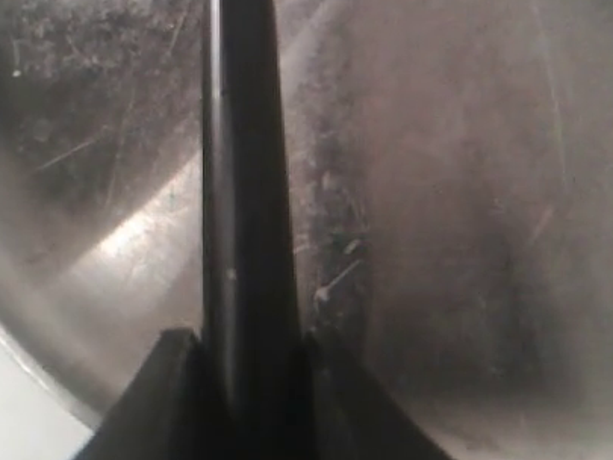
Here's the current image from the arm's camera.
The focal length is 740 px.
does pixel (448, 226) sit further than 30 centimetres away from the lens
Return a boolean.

False

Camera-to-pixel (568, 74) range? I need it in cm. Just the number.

14.9

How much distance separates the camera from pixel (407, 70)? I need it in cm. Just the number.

15.5

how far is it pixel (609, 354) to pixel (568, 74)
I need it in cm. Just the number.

5.3

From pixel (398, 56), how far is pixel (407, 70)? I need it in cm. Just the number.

0.3

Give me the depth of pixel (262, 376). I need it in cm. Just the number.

10.3

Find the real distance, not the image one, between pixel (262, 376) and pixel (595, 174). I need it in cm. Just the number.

8.0

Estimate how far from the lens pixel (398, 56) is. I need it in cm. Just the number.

15.5

